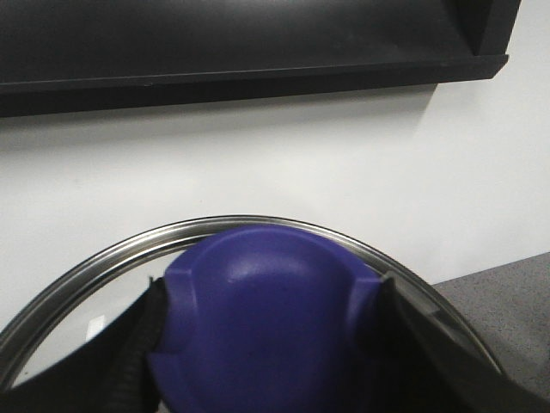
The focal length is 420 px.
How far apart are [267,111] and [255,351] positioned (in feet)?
1.025

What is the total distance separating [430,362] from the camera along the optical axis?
0.075 metres

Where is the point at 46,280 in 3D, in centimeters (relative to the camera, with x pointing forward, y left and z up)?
(37.8, 20.2, -8.0)

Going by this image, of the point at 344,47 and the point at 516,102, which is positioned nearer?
the point at 344,47

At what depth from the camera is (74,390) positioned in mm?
64

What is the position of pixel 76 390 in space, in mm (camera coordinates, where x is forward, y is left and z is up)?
(64, 30, -30)

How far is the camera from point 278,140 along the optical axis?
413mm

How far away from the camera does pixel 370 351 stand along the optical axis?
9.2 centimetres

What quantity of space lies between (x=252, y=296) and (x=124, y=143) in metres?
0.280

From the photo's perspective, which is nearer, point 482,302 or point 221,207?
point 221,207

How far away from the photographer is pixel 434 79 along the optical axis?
1.221ft

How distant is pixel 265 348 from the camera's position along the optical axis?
105mm

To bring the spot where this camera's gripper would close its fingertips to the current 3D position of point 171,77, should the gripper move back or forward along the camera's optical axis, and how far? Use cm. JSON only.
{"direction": "forward", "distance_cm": 16.7}

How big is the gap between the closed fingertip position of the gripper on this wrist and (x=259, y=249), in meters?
0.017

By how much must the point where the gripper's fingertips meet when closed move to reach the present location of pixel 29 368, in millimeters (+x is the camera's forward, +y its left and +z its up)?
(34, 86, -30)

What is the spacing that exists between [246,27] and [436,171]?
309 millimetres

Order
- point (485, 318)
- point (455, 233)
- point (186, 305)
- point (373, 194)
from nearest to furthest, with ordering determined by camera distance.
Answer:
point (186, 305), point (373, 194), point (485, 318), point (455, 233)

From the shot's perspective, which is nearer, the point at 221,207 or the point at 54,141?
the point at 54,141

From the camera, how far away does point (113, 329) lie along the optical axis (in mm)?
83

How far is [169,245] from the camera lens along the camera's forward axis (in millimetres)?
177

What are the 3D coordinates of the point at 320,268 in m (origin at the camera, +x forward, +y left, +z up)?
(0.114, -0.012, -0.021)

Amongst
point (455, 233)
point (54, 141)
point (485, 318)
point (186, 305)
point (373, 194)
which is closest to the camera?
point (186, 305)

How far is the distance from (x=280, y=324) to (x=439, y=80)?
1.081 feet

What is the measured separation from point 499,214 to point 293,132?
0.354 m

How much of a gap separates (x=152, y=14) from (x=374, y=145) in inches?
10.46

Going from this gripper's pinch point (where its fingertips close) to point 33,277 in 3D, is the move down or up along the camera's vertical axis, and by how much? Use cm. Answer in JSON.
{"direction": "down", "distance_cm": 4.4}

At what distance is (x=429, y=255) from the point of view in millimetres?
574
